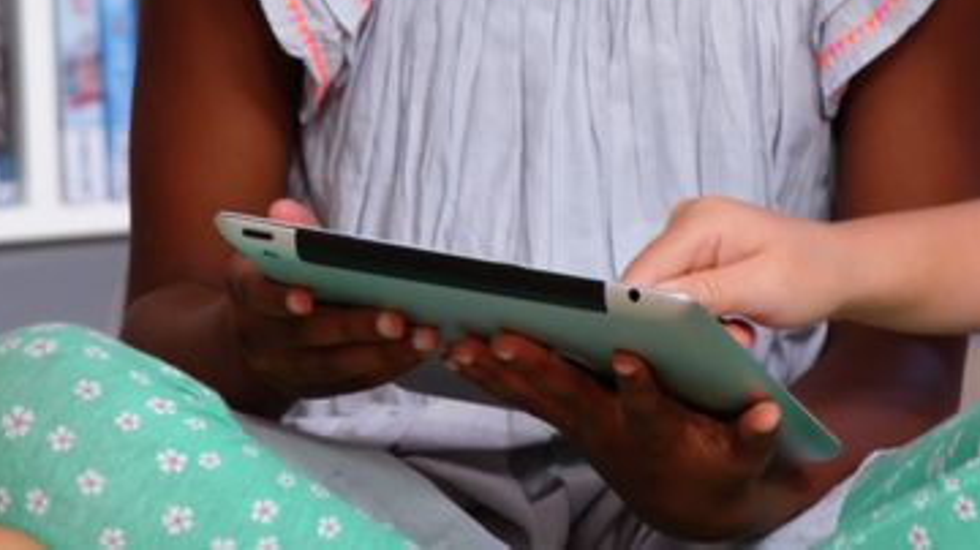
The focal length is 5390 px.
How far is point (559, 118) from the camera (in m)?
2.123
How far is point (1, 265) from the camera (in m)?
2.920
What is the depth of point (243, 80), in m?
2.138
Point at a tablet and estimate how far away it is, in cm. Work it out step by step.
Position in the image: (532, 314)
Opposite edges: (213, 224), (831, 437)
Size in the image = sqrt((831 - 213)^2 + (437 - 224)^2) = 654 px
Real size ≈ 22.8 cm
Depth = focal length * real size / size in the image = 5390 * 22.8 / 654 = 187.9 cm
